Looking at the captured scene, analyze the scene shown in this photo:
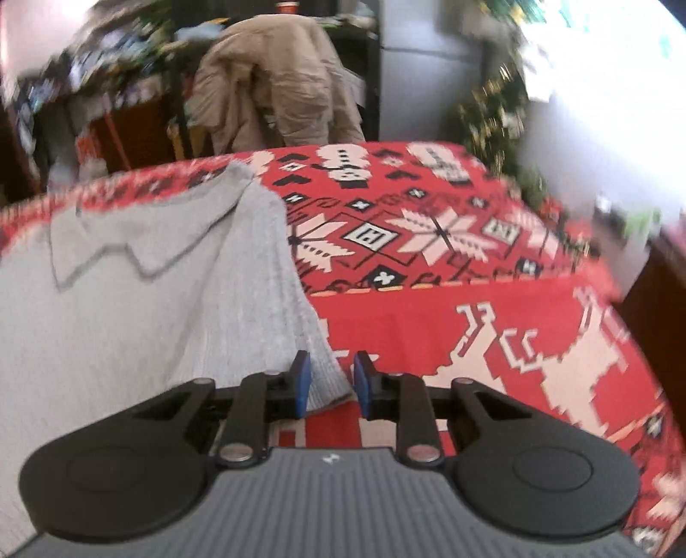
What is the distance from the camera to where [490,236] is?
26.5 centimetres

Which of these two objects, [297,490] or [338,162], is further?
[338,162]

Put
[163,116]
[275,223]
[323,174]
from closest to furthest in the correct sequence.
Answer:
1. [275,223]
2. [323,174]
3. [163,116]

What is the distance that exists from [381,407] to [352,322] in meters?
0.110

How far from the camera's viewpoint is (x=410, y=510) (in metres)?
0.040

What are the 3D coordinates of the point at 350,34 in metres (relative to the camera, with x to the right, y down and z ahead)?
(0.091, -1.110, 1.112)

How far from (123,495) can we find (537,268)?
294 millimetres

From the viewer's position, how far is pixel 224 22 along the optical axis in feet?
3.492

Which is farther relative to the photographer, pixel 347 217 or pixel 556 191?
pixel 556 191

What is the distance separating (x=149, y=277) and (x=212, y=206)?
0.100 meters

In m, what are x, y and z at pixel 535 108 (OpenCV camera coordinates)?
(0.831, -0.701, 0.942)

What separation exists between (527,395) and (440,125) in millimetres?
1560

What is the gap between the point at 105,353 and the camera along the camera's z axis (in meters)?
0.177

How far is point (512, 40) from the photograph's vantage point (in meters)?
0.867

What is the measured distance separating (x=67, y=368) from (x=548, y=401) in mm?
319

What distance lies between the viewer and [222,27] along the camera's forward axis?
41.47 inches

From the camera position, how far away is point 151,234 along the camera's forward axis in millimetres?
270

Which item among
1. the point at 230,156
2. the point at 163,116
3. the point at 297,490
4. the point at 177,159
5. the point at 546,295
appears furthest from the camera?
the point at 177,159

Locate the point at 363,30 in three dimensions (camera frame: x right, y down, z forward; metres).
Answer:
(0.152, -1.125, 1.092)

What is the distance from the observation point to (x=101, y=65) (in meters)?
1.085

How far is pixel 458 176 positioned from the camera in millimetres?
360

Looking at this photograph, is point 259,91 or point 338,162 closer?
point 338,162

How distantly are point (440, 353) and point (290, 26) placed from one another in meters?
0.980
